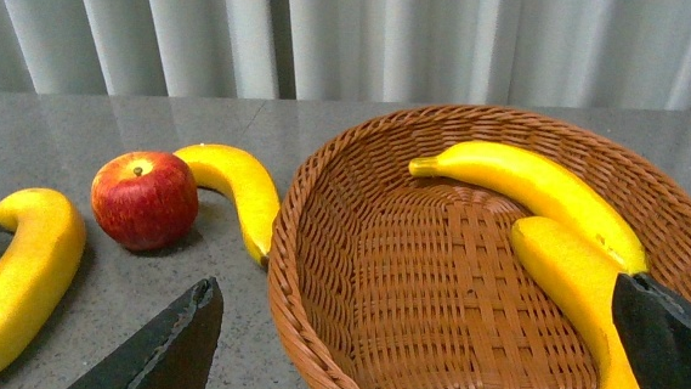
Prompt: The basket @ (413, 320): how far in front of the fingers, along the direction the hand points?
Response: 129 mm along the approach axis.

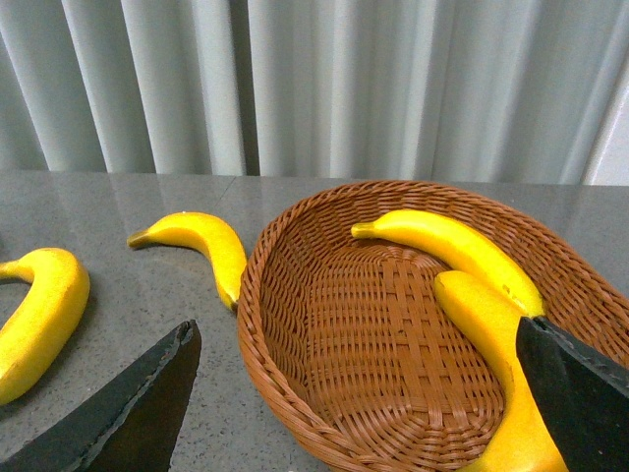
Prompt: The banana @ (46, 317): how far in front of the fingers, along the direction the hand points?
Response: 143 mm along the approach axis.

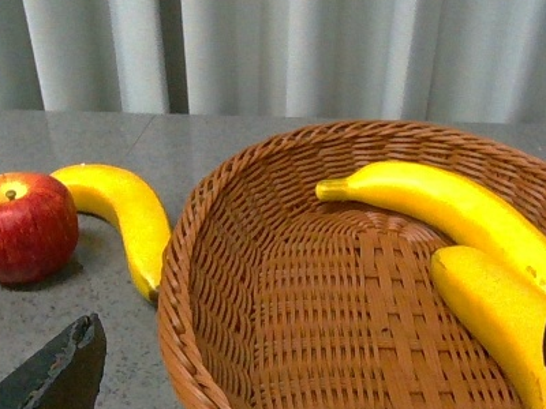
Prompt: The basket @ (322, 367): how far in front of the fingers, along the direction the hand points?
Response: 126 mm along the approach axis.

